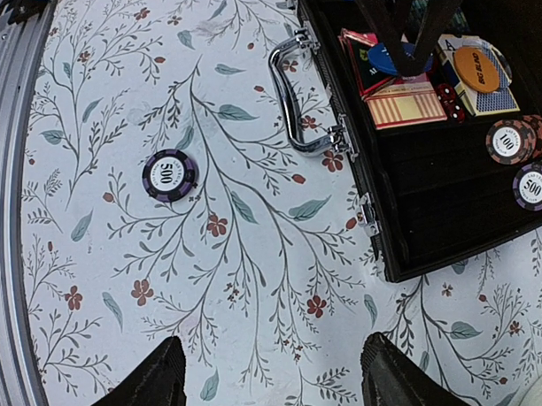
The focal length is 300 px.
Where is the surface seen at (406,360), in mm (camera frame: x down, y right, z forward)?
(44, 38, 71)

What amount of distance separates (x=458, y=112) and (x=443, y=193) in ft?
0.241

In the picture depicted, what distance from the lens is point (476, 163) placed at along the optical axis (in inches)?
8.13

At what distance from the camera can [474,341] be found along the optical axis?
0.185 m

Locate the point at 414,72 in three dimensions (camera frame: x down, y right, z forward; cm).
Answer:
(-8.3, 9.3, 16.7)

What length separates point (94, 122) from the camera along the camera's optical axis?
229mm

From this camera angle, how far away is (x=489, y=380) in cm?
17.6

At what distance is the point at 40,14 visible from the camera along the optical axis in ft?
0.896

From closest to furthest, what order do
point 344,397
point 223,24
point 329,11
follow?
point 344,397 < point 329,11 < point 223,24

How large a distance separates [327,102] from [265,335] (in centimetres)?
18.2

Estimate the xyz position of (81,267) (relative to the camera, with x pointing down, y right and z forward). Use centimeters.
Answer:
(5.1, -14.8, 20.0)

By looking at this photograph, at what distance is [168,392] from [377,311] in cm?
15.8

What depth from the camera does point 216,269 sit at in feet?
0.660

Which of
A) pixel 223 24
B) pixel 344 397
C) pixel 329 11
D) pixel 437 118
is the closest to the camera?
pixel 344 397

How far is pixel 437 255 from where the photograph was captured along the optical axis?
176 mm

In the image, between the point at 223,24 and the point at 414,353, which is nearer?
the point at 414,353

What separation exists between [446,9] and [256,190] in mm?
170

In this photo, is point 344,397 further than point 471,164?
No

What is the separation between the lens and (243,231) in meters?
0.207

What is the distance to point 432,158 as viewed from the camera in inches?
8.38

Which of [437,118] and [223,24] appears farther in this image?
[223,24]

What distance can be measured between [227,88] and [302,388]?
0.236 m

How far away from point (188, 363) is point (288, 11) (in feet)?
1.040
